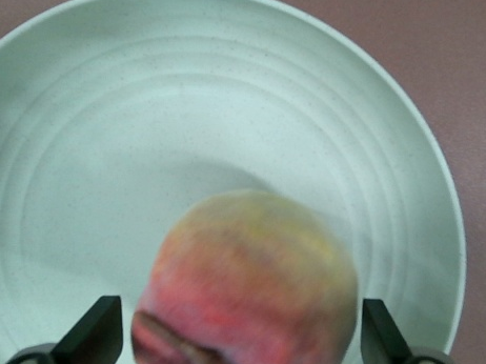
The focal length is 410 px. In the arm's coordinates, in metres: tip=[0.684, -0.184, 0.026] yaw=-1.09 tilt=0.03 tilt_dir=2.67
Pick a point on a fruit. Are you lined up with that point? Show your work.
Fruit: at (244, 321)
Going straight down, the gripper lands at: (245, 307)
Offset right in the picture ≈ 0.001 m
Offset up in the picture ≈ 0.007 m (as if seen from straight overhead; perspective puts the point's pixel below the landing spot)
Picture right, in the arm's axes = (cos(yaw), sin(yaw)) = (cos(-1.09), sin(-1.09)) = (0.462, -0.887)
Picture up, in the arm's axes = (-sin(yaw), cos(yaw)) = (0.887, 0.462)
Move = offset right × picture right + offset up × picture up = 0.001 × (0.462, -0.887) + 0.007 × (0.887, 0.462) = (0.007, 0.002) m
Goal = tip + move = (0.684, -0.184) + (0.007, 0.002) = (0.691, -0.182) m
Length of the move = √(0.007² + 0.002²) = 0.007 m
Lined up (within 0.02 m)? 0.007 < 0.02, so yes
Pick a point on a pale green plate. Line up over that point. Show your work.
Pale green plate: at (141, 100)
Going straight down, the gripper lands at: (245, 307)
Offset right in the picture ≈ -0.045 m
Offset up in the picture ≈ 0.083 m
Picture right, in the arm's axes = (cos(yaw), sin(yaw)) = (cos(-1.09), sin(-1.09)) = (0.462, -0.887)
Picture up, in the arm's axes = (-sin(yaw), cos(yaw)) = (0.887, 0.462)
Move = offset right × picture right + offset up × picture up = -0.045 × (0.462, -0.887) + 0.083 × (0.887, 0.462) = (0.053, 0.078) m
Goal = tip + move = (0.684, -0.184) + (0.053, 0.078) = (0.737, -0.106) m
Length of the move = √(0.053² + 0.078²) = 0.094 m
Lined up already (within 0.02 m)? 0.094 ≥ 0.02, so no
